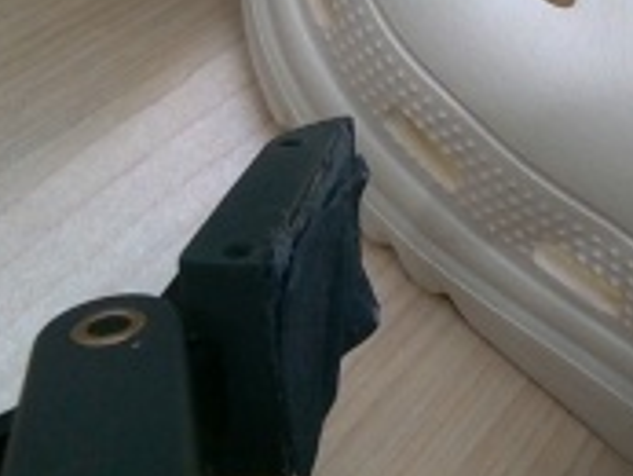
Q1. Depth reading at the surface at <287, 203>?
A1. Its depth is about 8.4 centimeters.

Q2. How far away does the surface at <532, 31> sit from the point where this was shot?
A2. The surface at <532, 31> sits about 12.4 centimeters away.

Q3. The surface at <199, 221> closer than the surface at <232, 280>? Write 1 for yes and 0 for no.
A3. 0

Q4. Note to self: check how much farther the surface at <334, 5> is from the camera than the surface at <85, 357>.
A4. Roughly 7.2 centimeters farther from the camera.

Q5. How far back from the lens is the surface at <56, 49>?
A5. Close to 17.8 centimeters.

